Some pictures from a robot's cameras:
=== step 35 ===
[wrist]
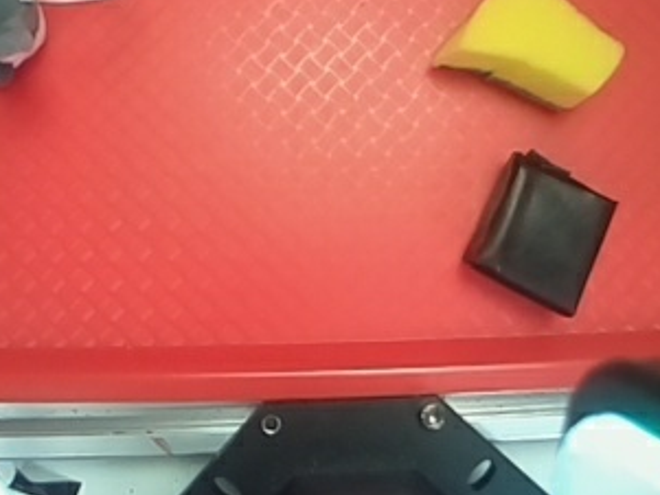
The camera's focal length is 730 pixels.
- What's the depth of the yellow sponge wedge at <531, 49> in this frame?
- 26.9 centimetres
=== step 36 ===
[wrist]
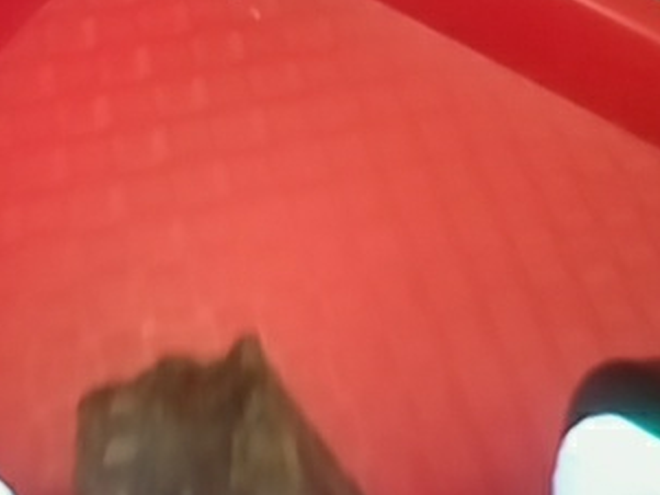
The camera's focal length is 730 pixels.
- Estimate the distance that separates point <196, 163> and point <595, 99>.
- 7.3 centimetres
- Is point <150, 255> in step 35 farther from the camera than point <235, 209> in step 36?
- yes
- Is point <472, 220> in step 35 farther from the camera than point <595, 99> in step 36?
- yes
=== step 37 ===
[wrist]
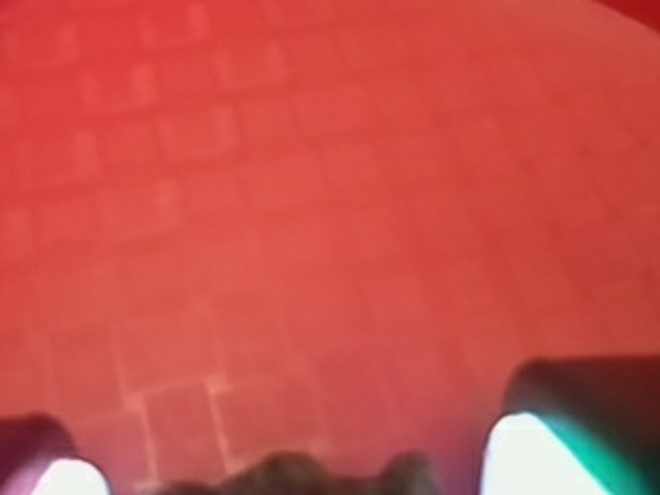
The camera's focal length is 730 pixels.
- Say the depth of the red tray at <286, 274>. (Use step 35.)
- 29.0 centimetres
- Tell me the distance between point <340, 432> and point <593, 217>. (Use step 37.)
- 4.1 centimetres
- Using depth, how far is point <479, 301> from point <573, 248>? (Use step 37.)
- 1.4 centimetres
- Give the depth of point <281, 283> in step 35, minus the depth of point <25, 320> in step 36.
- 18.4 centimetres
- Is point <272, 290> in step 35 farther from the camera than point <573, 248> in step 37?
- yes
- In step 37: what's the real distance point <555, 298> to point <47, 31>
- 6.9 centimetres
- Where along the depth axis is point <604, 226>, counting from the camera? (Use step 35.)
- 27.9 centimetres
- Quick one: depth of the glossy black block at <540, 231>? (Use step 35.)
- 27.6 centimetres
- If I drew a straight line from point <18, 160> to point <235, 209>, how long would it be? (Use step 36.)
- 3.6 centimetres
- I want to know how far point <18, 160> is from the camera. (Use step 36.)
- 11.4 centimetres
